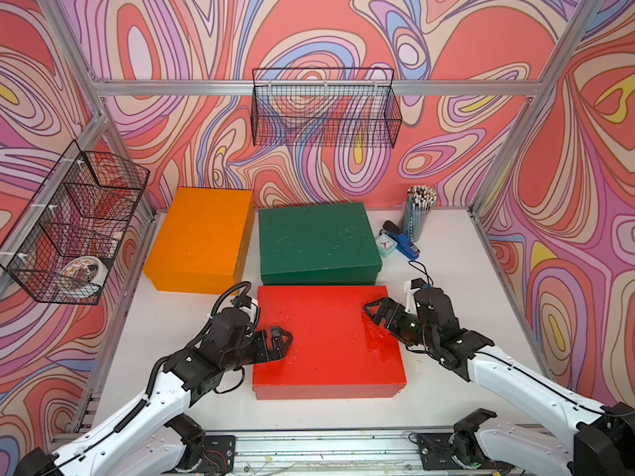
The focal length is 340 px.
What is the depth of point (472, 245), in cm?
113.3
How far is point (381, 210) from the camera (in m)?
1.208
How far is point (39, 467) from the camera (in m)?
0.412
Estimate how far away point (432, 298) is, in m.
0.655
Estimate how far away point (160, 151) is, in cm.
108.0
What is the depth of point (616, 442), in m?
0.456
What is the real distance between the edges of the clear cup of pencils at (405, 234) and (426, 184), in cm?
16.9
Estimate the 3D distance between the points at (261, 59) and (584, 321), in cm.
100.6
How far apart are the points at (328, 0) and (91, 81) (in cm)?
62.2
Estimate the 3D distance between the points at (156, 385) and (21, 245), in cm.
38.4
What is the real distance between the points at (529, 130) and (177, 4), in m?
0.991
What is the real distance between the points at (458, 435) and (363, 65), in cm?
88.6
